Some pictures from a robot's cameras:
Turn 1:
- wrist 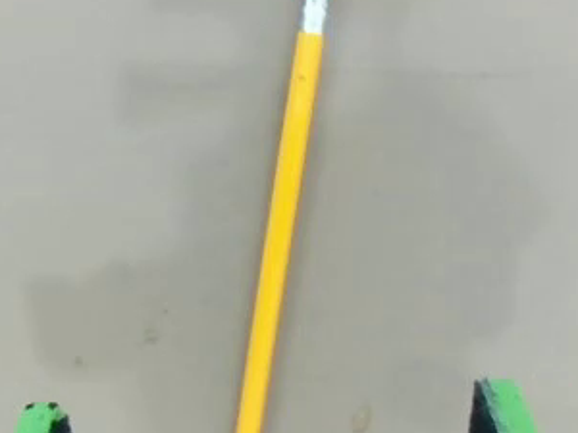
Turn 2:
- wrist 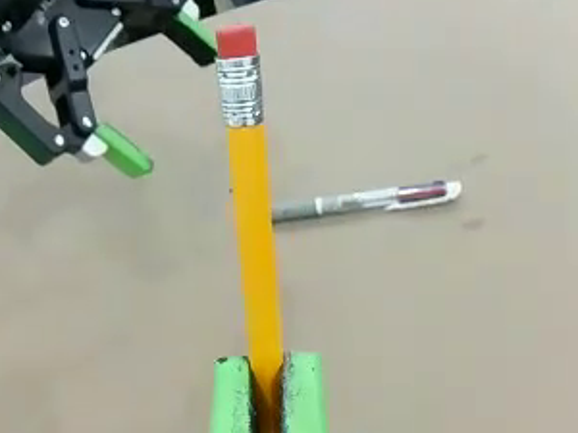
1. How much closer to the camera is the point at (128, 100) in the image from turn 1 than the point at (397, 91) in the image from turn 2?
31.7 centimeters
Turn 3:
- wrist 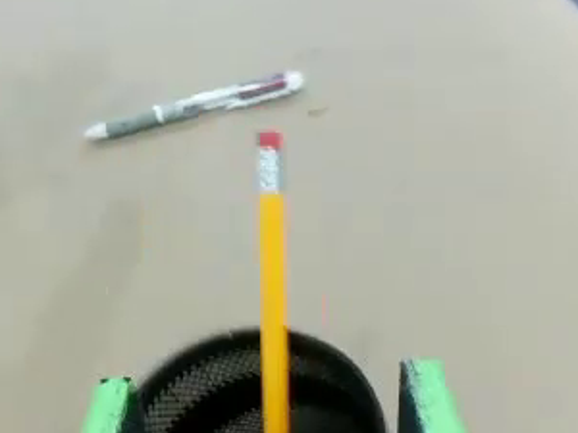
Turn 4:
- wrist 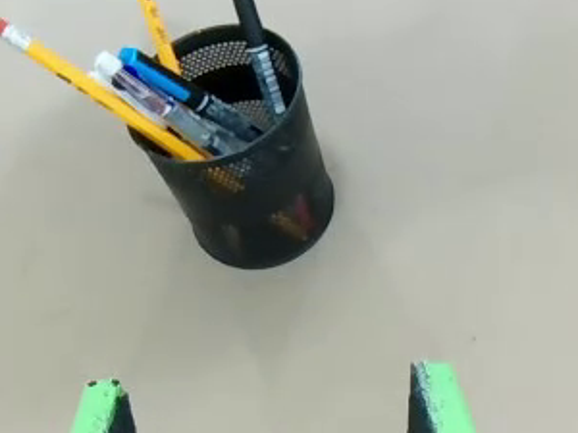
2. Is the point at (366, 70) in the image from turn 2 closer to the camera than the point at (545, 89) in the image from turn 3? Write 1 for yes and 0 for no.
0
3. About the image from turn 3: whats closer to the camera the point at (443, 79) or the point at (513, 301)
the point at (513, 301)
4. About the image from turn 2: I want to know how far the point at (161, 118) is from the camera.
58.7 centimeters
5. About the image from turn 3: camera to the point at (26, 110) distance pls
47.6 centimeters
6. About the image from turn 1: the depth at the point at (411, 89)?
21.2 centimeters
